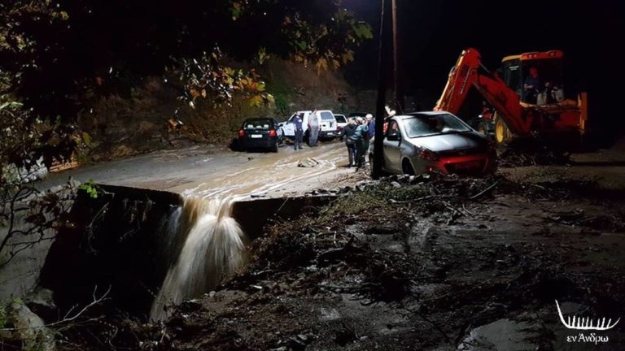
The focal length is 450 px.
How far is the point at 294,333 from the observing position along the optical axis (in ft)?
14.3

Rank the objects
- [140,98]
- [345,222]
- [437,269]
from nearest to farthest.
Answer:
[140,98] < [437,269] < [345,222]

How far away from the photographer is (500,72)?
54.5 ft

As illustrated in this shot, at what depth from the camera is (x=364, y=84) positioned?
37.2 m

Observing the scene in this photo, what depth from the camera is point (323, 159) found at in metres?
19.1

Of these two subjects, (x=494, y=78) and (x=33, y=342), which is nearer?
(x=33, y=342)

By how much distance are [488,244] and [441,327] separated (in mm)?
2458

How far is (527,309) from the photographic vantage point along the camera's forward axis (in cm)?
418

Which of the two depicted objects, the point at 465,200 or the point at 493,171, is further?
the point at 493,171

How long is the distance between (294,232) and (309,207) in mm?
2556

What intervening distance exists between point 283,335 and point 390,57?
3719 centimetres

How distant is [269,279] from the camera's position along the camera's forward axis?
19.6 feet

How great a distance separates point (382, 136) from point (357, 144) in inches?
146

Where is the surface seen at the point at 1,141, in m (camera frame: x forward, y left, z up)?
(6.24, 4.29, 0.47)

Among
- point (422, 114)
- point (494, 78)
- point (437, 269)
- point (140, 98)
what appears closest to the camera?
point (140, 98)

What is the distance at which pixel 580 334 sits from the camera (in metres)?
3.70

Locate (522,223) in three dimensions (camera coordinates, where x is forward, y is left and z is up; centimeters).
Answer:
(711, -330, -76)

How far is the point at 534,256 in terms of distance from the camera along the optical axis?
18.4 ft

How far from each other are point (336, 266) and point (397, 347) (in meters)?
2.09

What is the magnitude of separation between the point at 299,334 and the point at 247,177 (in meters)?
11.4

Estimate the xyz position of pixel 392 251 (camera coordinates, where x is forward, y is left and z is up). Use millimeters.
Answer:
(6270, -1109, -1053)

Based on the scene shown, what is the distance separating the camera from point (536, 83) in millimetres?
15312

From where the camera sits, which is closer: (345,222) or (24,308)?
(345,222)
